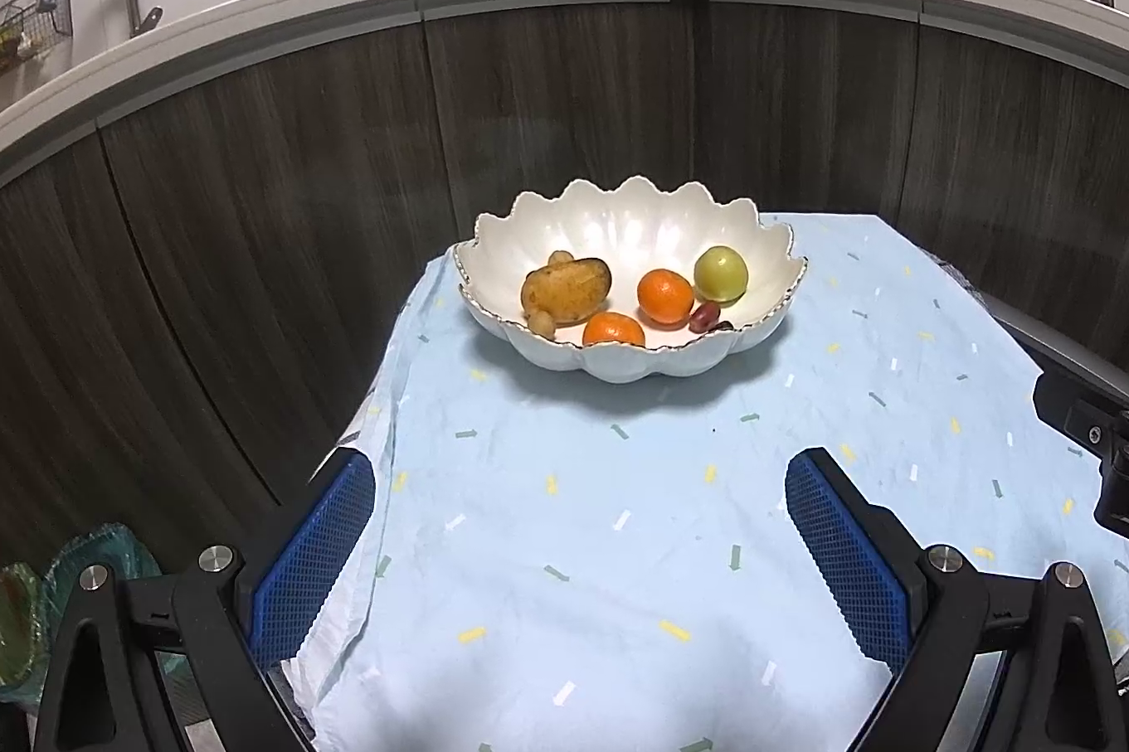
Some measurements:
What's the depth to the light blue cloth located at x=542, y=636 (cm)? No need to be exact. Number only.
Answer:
21
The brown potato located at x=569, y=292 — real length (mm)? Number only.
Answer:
73
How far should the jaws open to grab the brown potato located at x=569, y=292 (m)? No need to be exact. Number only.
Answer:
0.05
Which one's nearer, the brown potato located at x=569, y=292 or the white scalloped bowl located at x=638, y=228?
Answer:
brown potato
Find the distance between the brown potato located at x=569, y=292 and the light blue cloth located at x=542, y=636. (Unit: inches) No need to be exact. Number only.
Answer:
10
